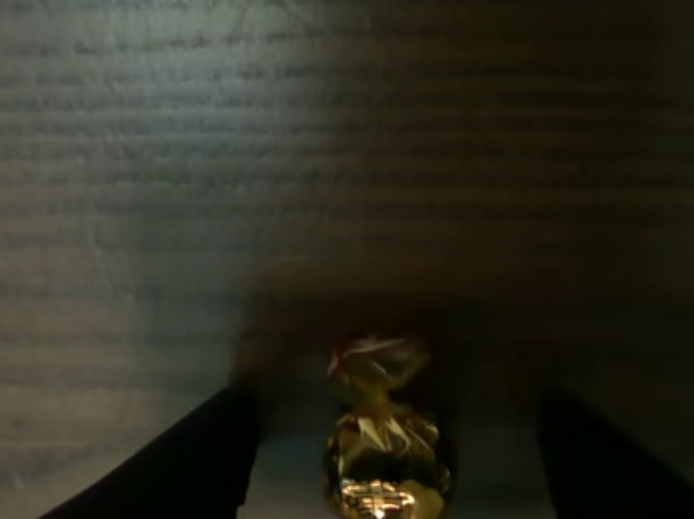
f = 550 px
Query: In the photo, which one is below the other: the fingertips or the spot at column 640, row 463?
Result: the spot at column 640, row 463
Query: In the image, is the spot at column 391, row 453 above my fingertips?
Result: no
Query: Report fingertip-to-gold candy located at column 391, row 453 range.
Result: 1.4 cm
